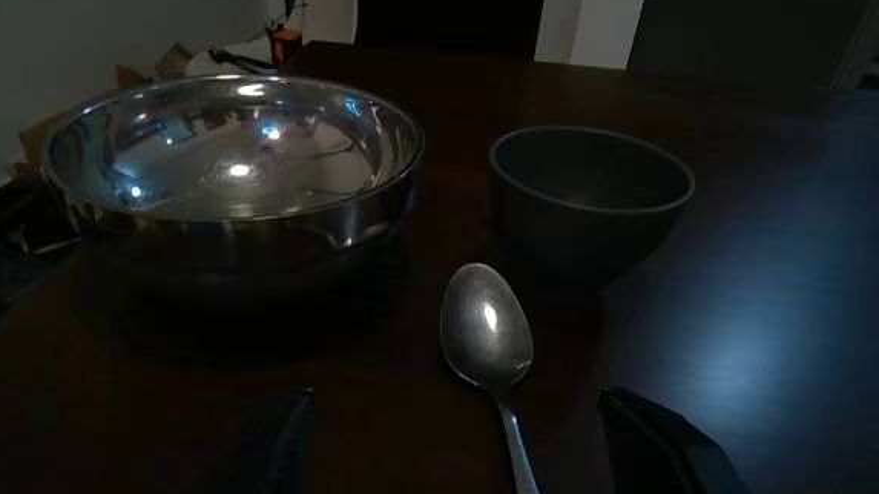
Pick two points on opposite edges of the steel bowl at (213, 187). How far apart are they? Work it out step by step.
Real size ≈ 14.0 cm
Endpoints: (55, 187), (413, 187)
Apparent size = 413 - 55 = 358 px
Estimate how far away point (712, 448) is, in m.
0.082
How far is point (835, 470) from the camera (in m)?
0.222
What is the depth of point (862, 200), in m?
0.408
